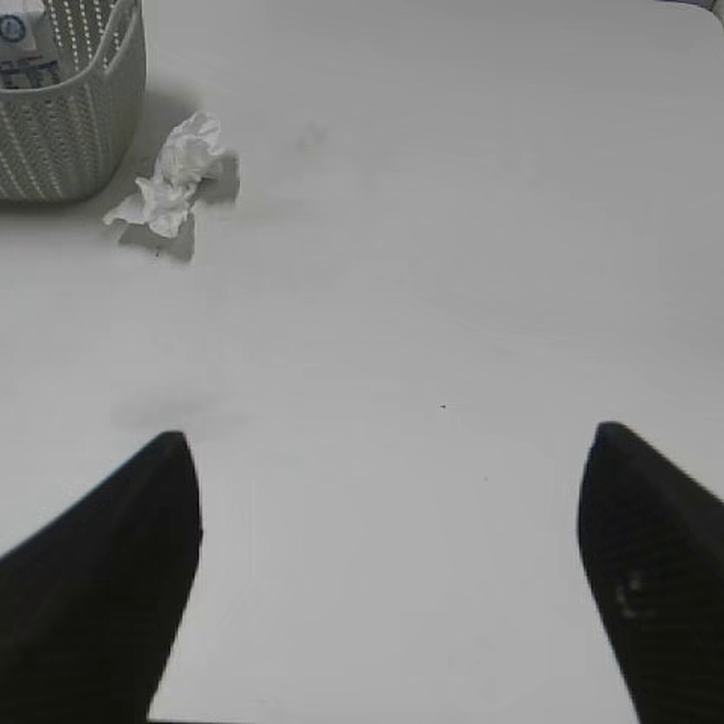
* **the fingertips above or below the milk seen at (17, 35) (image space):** below
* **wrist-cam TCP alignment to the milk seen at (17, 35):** 20 cm to the left, then 5 cm up
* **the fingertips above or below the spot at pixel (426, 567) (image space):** above
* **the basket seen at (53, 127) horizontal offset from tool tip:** 17 cm to the left
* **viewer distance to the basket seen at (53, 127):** 39 cm
